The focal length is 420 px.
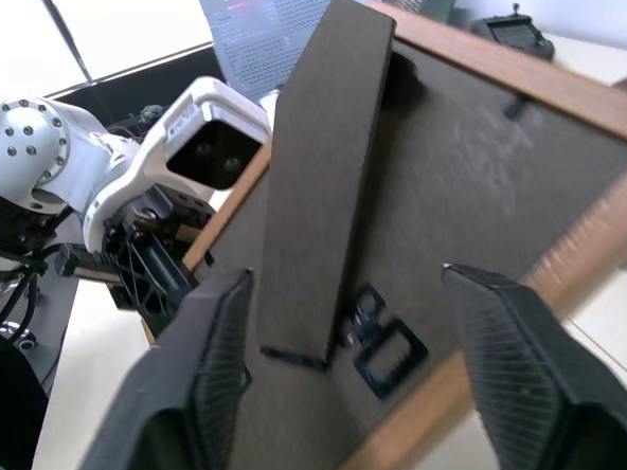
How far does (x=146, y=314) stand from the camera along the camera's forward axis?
174 mm

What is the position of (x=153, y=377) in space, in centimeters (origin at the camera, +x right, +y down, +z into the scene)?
(-2.4, 2.2, 6.2)

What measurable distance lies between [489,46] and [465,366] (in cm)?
9.4

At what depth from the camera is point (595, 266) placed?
8.7 cm

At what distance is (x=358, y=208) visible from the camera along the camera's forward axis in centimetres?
12.7

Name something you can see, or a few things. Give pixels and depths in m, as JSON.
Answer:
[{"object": "fold-out stand", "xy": [324, 176], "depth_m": 0.130}]

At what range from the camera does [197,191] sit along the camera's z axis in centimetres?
21.8

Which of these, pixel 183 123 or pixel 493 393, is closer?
pixel 493 393

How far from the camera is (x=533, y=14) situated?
2.433ft

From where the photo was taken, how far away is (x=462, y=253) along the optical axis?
4.29 inches

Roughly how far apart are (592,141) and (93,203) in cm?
20.2

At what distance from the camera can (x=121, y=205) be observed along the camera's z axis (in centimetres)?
20.4

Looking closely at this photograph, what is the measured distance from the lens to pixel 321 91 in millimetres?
133

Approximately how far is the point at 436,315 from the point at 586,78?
0.228 ft

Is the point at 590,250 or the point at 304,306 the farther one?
the point at 304,306

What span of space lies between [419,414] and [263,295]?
6.1cm

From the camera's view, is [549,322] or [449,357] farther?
[449,357]

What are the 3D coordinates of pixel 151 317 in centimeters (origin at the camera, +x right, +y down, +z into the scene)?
(-6.7, 3.4, 17.2)
